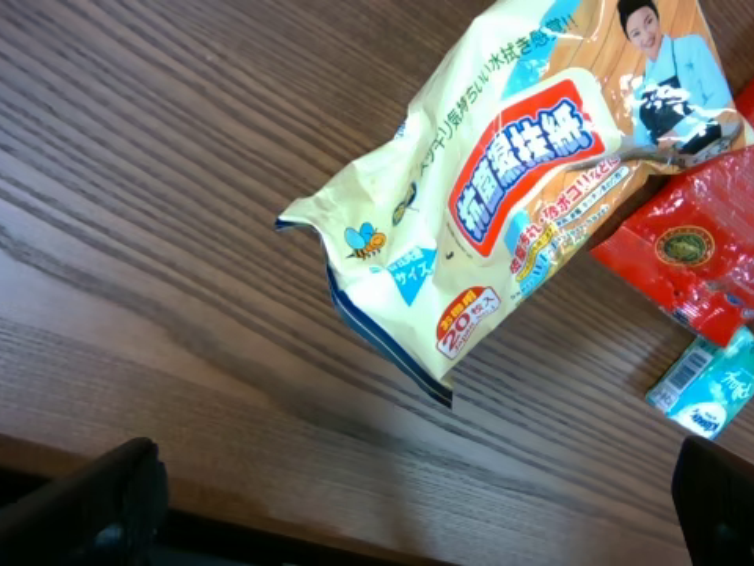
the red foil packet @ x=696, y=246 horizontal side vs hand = right
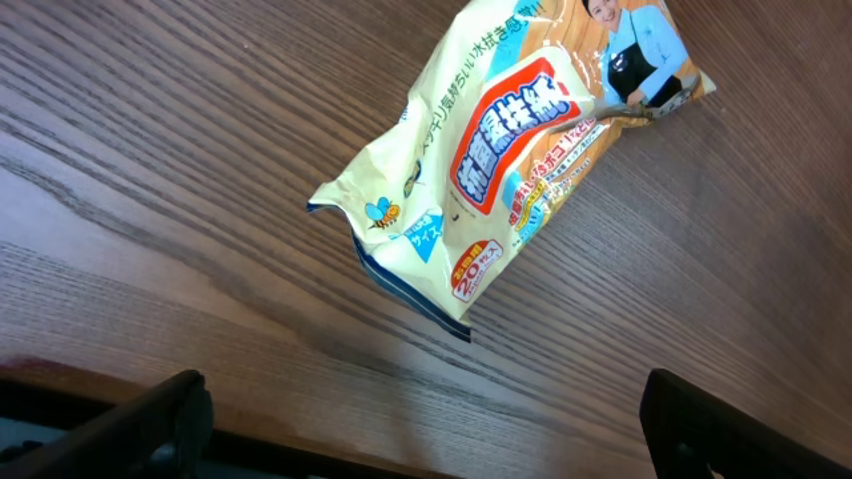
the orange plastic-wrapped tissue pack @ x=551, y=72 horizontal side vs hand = right
